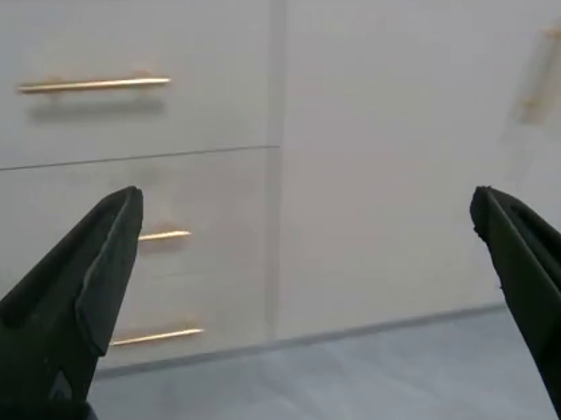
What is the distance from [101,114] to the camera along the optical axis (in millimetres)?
505

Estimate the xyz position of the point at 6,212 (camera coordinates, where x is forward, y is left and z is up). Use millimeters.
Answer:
(560, 353, -2)

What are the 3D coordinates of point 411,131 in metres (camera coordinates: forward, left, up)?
(0.634, -0.190, 0.114)

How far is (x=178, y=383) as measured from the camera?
33.54 inches

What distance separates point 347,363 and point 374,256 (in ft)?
0.798

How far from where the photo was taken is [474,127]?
2.153 feet

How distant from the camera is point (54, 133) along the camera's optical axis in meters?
0.505

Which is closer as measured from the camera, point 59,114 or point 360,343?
point 59,114

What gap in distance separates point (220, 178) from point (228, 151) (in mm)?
44

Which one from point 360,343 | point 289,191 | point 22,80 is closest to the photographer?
point 22,80

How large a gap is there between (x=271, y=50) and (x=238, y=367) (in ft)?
2.068

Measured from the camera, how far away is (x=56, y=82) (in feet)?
1.535

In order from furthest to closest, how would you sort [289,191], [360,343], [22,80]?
[360,343] → [289,191] → [22,80]

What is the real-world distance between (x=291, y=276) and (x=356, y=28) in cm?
43.9

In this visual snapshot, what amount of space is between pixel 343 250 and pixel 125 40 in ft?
1.611

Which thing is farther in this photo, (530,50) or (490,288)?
(490,288)

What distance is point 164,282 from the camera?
0.718 metres

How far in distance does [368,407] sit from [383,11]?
69.2 cm

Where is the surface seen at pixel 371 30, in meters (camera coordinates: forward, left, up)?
(0.516, -0.108, 0.213)

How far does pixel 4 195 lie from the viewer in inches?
21.38

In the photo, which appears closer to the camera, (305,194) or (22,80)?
(22,80)

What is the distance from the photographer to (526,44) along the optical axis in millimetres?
579

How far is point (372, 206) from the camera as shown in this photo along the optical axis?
0.722 m
